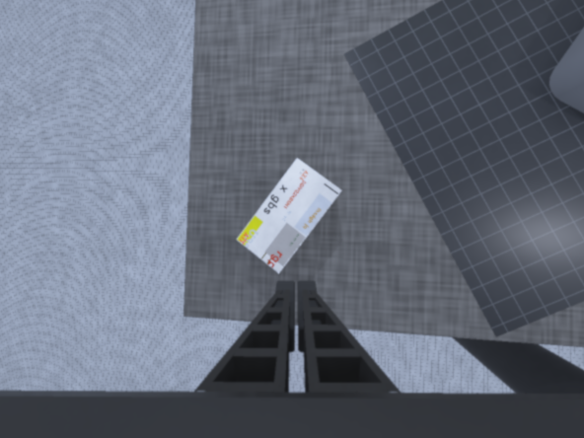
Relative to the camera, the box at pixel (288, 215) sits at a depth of 21.4 cm.
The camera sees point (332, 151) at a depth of 26.8 cm.
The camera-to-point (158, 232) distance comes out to 128.3 cm.
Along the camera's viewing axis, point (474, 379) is 110.3 cm out.
